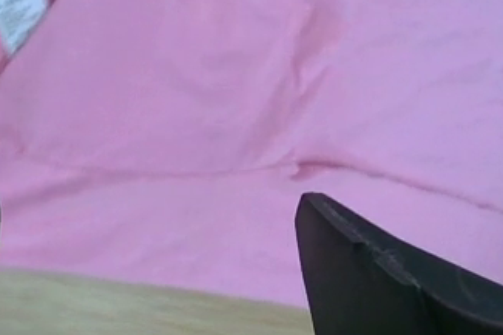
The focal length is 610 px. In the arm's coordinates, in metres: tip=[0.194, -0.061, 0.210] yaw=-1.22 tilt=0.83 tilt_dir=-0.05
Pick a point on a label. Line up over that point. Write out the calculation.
Label: pixel (16, 8)
Going straight down, the gripper lands at: (11, 118)
Offset right in the image ~ 0.003 m
Offset up in the image ~ 0.058 m
Image right, in the arm's axes = (cos(yaw), sin(yaw)) = (cos(-1.22), sin(-1.22)) = (0.344, -0.939)
Image up, in the arm's axes = (-sin(yaw), cos(yaw)) = (0.939, 0.344)
Move = offset right * image right + offset up * image up = 0.003 * (0.344, -0.939) + 0.058 * (0.939, 0.344) = (0.055, 0.017) m
Goal = tip + move = (0.194, -0.061) + (0.055, 0.017) = (0.249, -0.044) m
Distance to move = sqrt(0.055**2 + 0.017**2) = 0.058 m
Lined up already (within 0.02 m)? 0.058 >= 0.02, so no
